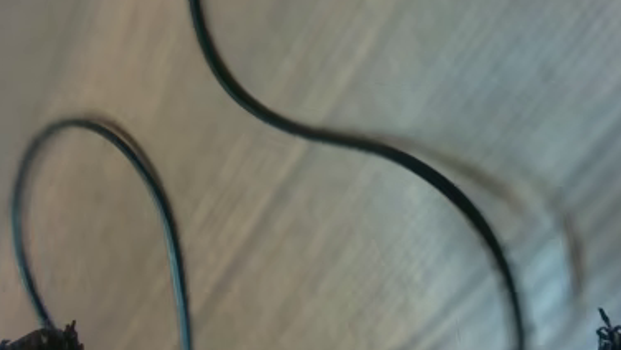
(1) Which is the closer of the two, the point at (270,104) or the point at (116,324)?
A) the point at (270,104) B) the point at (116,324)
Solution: A) the point at (270,104)
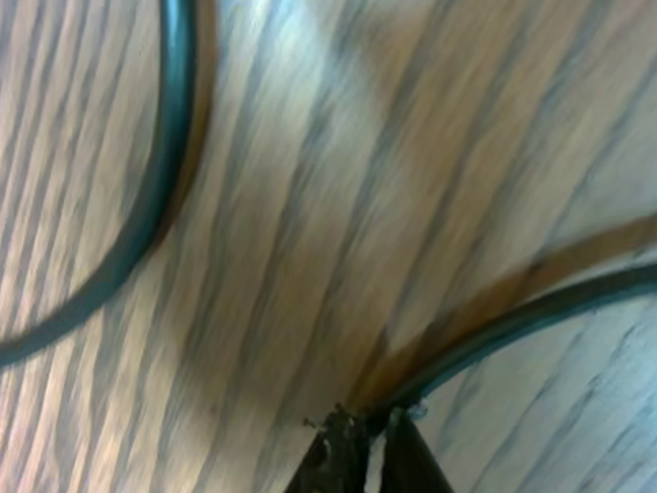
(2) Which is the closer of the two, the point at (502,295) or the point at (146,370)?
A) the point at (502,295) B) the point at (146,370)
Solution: A) the point at (502,295)
